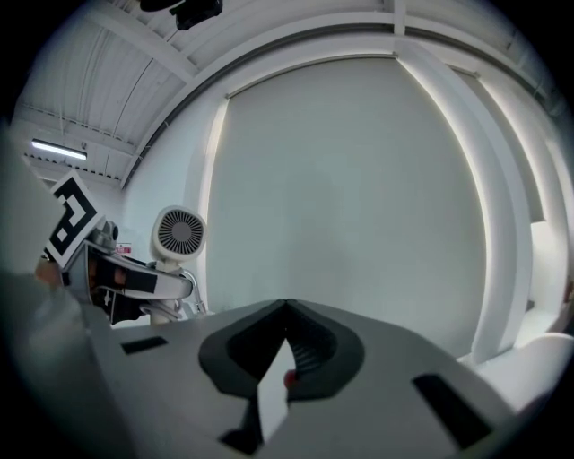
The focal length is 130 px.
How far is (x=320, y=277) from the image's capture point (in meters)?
0.503

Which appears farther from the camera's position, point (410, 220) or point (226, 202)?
point (226, 202)

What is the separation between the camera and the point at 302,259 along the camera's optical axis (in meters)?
0.533

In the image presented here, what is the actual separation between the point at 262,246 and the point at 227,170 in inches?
20.25

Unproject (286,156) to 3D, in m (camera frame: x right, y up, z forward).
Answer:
(-0.009, 0.352, 0.606)

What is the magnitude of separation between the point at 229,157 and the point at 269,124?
0.316 meters

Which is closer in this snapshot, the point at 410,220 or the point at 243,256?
the point at 410,220

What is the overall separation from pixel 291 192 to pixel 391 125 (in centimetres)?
59.3

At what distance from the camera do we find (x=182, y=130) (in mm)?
820

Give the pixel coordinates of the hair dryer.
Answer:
(178, 236)

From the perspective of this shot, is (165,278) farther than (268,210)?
No

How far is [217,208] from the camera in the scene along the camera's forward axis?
72.5cm

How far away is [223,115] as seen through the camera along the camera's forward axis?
0.852 m

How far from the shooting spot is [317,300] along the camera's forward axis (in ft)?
1.625

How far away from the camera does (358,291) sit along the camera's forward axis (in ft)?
1.479

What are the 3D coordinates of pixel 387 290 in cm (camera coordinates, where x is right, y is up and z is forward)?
(37.0, -23.1, 41.6)

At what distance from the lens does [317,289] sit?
1.645 ft

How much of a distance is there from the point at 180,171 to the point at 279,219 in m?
0.742
